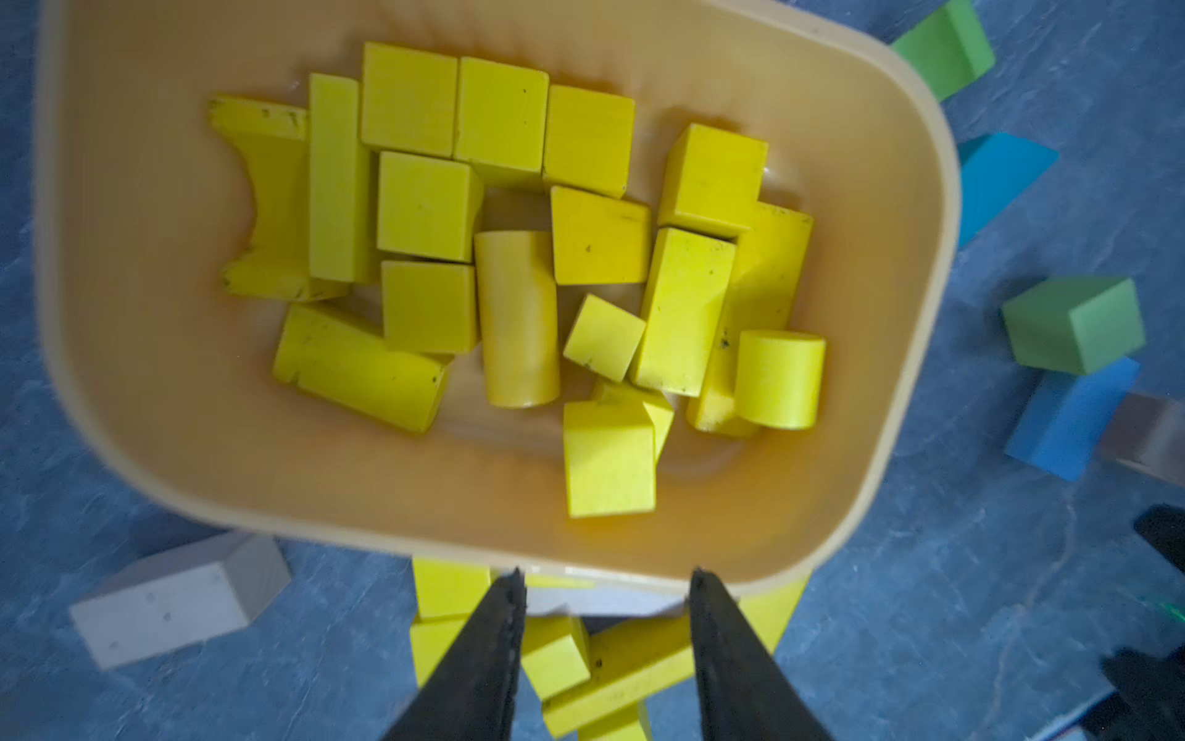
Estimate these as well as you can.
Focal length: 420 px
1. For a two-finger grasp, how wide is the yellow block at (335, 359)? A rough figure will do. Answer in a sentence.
A gripper closing on the yellow block at (335, 359) needs an opening of about 3 cm.
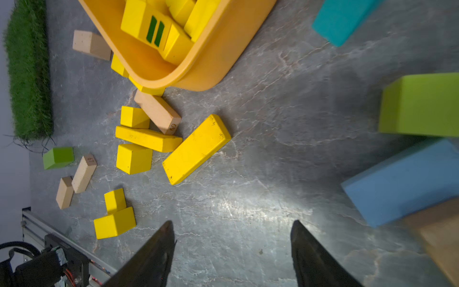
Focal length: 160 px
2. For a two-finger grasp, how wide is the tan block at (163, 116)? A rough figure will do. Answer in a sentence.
A gripper closing on the tan block at (163, 116) needs an opening of about 3 cm.
